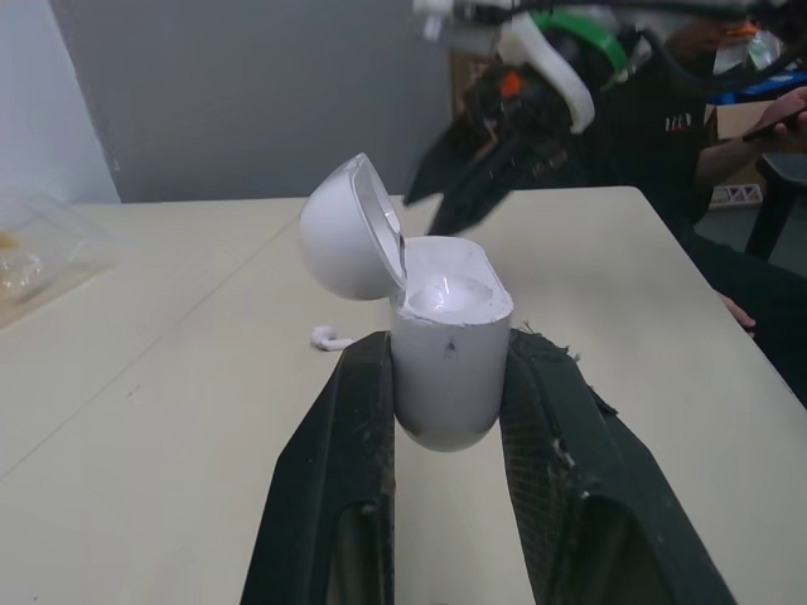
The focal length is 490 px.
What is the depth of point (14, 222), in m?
0.456
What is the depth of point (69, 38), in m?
0.692
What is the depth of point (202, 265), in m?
0.471
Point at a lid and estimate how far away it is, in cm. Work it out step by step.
Location: (351, 240)
Endpoints: (329, 177), (372, 299)
Span in the image = √((372 - 329)² + (299 - 177)²) = 129 px
True span ≈ 2.2 cm
Distance from the camera = focal length · true span / span in the image = 490 · 2.2 / 129 = 8.4 cm
